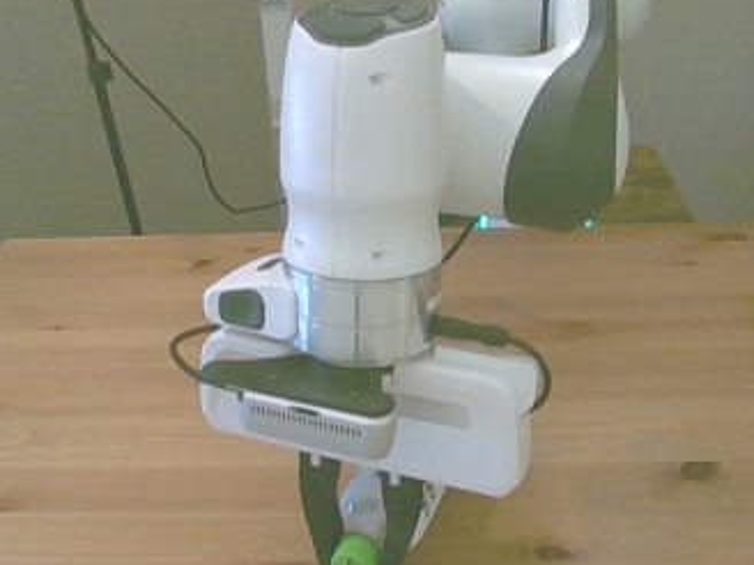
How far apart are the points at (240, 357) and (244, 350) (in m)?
0.009
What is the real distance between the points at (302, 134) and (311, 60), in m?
0.04
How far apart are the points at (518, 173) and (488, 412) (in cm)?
13.0
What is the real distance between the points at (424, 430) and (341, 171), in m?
0.15
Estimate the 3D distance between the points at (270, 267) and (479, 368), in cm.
13.4
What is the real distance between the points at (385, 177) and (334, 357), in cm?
10.0
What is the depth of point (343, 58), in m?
0.41
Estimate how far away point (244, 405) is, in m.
0.54
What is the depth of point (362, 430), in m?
0.51
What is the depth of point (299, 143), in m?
0.43
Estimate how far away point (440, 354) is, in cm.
48.9
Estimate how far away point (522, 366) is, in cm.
47.3
